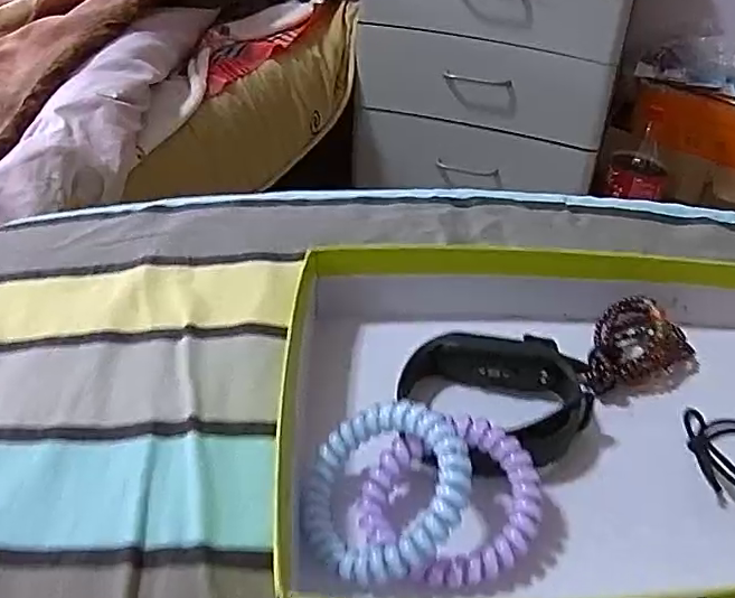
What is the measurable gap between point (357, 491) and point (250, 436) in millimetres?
44

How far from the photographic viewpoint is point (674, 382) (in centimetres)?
24.9

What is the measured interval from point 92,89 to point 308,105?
15.32 inches

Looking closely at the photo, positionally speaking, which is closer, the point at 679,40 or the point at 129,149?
the point at 129,149

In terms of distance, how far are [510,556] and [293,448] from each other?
0.070 metres

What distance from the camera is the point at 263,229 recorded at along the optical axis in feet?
1.089

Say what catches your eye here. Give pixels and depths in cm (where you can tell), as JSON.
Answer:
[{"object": "orange box", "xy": [715, 125], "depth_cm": 106.2}, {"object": "black band", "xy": [501, 375]}]

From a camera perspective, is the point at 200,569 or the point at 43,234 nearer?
the point at 200,569

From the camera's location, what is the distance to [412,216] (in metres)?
0.341

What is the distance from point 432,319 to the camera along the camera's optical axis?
276 millimetres

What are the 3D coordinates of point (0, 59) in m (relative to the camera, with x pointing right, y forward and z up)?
(-0.478, 0.761, 0.324)

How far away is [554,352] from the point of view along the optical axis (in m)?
0.233

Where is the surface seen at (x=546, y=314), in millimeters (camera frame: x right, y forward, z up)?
(73, 276, -5)

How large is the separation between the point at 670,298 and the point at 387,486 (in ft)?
0.514

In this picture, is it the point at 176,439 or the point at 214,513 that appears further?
the point at 176,439

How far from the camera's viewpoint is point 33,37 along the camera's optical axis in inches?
30.35

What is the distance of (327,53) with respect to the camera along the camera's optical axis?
0.980 m

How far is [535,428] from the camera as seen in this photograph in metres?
0.207
